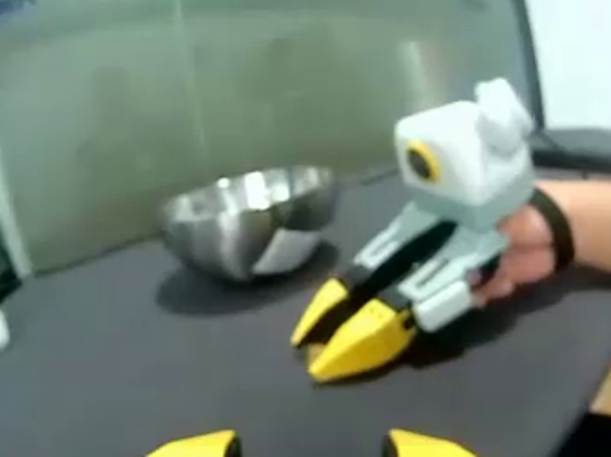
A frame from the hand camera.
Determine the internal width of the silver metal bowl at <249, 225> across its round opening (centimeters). 18.7 cm.
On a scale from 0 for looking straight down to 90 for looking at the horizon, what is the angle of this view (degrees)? 74°.
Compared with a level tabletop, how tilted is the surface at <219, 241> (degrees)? 75°.
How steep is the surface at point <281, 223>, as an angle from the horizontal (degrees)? 75°.
